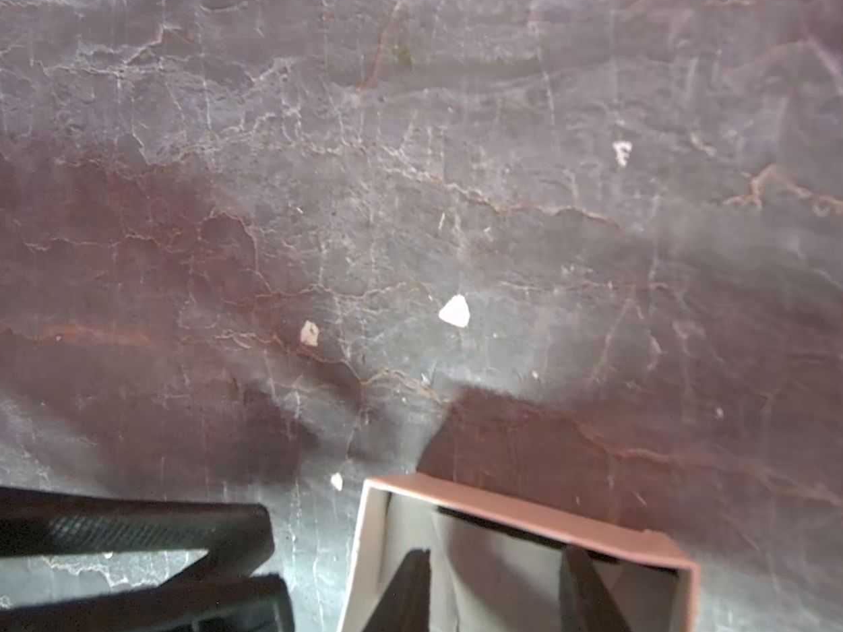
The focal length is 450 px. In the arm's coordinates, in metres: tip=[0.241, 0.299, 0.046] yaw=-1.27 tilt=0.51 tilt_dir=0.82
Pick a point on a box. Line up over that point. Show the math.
Box: at (493, 538)
Spot straight below the gripper: (503, 553)
Error right in the image ≈ -0.002 m
Error up in the image ≈ 0.004 m
Image right, in the arm's axes = (cos(yaw), sin(yaw)) = (cos(-1.27), sin(-1.27)) = (0.296, -0.955)
Image up, in the arm's axes = (-sin(yaw), cos(yaw)) = (0.955, 0.296)
Move = error right × image right + error up × image up = -0.002 × (0.296, -0.955) + 0.004 × (0.955, 0.296) = (0.003, 0.003) m
New position = tip + move = (0.241, 0.299) + (0.003, 0.003) = (0.244, 0.302) m
Distance to move = √(0.003² + 0.003²) = 0.004 m
Already lined up (within 0.02 m)? 0.004 < 0.02, so yes
